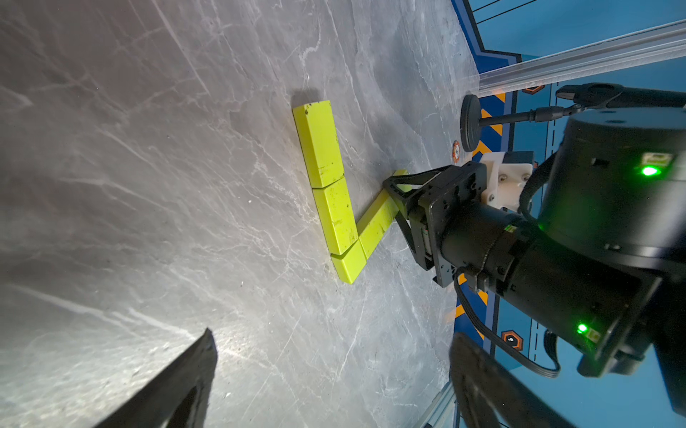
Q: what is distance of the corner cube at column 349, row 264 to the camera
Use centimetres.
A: 22.7
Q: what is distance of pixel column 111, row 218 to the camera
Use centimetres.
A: 11.2
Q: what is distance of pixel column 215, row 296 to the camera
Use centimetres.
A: 15.0
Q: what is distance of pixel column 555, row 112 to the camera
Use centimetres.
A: 43.7
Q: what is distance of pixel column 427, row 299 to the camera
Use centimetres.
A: 43.9
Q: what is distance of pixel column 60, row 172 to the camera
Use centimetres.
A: 9.9
